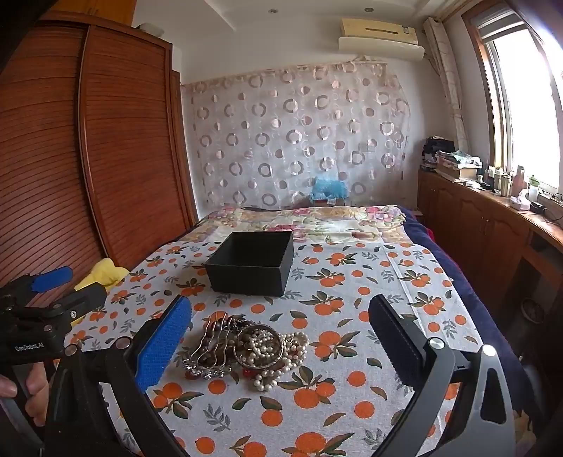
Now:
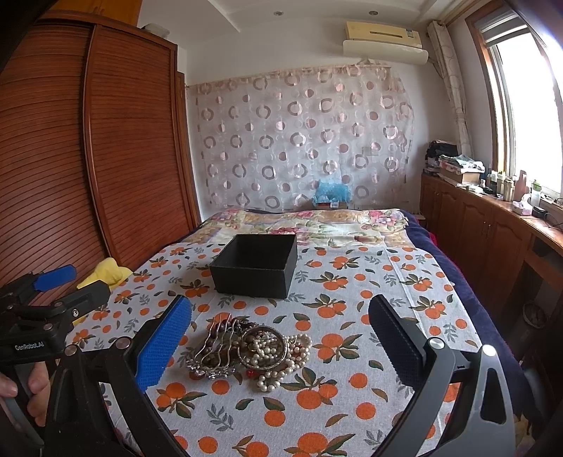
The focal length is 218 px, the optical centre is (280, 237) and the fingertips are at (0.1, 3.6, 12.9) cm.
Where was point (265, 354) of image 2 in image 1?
[262, 352]
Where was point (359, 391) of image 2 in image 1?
[357, 389]
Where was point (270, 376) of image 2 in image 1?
[267, 375]
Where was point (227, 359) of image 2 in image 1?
[223, 358]
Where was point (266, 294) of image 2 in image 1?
[262, 291]
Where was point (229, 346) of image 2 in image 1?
[226, 345]
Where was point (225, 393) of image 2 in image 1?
[222, 393]
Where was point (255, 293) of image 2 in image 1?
[251, 291]
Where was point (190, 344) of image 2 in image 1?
[186, 344]
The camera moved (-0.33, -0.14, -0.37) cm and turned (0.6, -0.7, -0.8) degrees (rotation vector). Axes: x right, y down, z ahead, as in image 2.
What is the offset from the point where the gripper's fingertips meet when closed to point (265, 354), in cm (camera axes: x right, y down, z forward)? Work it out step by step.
Match in image 1: (262, 352)
Lens distortion: too large to triangulate
Depth by eye ~ 22.9 cm
Right of the camera ~ -1.7 cm
Down from the camera ~ 13.8 cm
From the fingertips = (right, down, depth) - fingertips = (-1.7, 13.8, 22.9) - (0.1, 3.6, 12.9) = (-1.8, 10.2, 10.0) cm
Between the fingers? no
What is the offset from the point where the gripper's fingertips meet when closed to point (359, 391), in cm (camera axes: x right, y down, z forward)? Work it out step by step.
Match in image 1: (357, 389)
Lens distortion: too large to triangulate
Depth by eye ~ 17.9 cm
Right of the camera ~ 8.6 cm
Down from the camera ~ 16.6 cm
From the fingertips = (right, down, depth) - fingertips = (8.6, 16.6, 17.9) - (0.1, 3.6, 12.9) = (8.5, 13.0, 5.0) cm
Between the fingers? no
